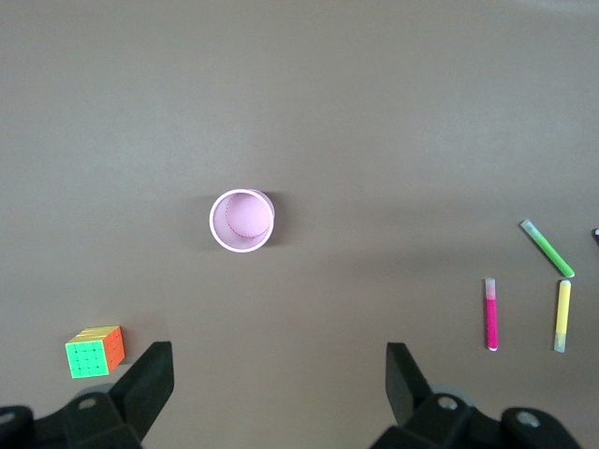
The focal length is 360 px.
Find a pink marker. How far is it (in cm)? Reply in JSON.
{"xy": [489, 282], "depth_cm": 63.3}
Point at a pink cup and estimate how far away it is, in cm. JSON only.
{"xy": [241, 214], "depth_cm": 59.8}
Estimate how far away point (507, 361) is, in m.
0.66
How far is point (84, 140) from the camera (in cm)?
58.0
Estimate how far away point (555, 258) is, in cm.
62.7
